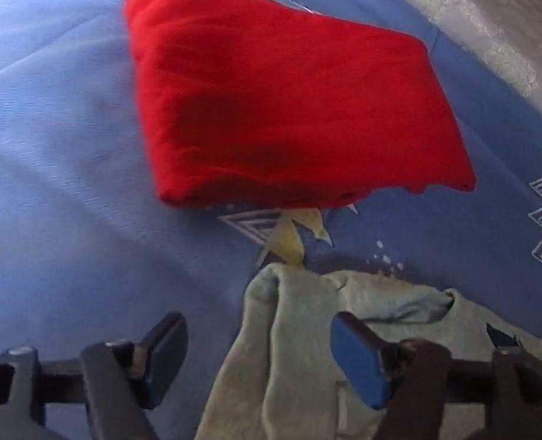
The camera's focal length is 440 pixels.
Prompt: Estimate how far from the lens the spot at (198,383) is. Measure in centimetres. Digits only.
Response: 20.7

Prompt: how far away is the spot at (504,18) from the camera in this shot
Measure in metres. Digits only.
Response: 0.658

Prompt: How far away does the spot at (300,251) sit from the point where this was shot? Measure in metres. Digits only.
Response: 0.278

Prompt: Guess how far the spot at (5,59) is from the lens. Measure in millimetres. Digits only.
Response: 254

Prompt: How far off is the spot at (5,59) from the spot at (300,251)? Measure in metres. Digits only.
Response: 0.246

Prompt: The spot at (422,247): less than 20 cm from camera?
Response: No

